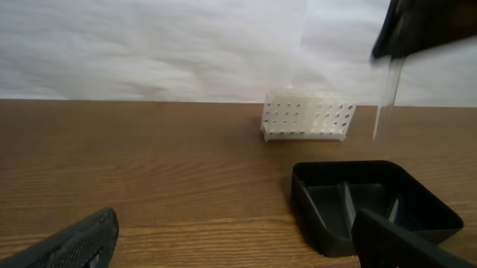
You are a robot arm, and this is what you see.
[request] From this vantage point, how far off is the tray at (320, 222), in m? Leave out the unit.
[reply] 0.275
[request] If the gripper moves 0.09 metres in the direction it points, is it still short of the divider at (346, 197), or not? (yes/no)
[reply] Yes
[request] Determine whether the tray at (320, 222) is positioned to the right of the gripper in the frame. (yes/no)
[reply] Yes
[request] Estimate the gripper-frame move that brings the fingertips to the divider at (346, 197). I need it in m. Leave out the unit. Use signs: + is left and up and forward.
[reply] (-0.164, -0.170, 0.214)
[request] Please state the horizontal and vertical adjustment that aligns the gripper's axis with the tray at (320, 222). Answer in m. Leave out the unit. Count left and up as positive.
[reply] (-0.096, -0.138)
